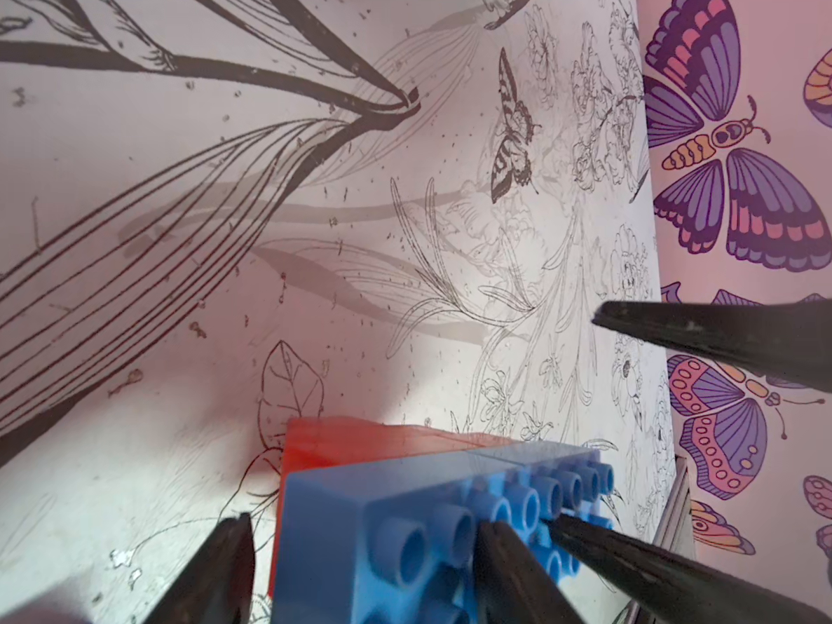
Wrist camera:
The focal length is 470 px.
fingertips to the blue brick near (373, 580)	2 cm
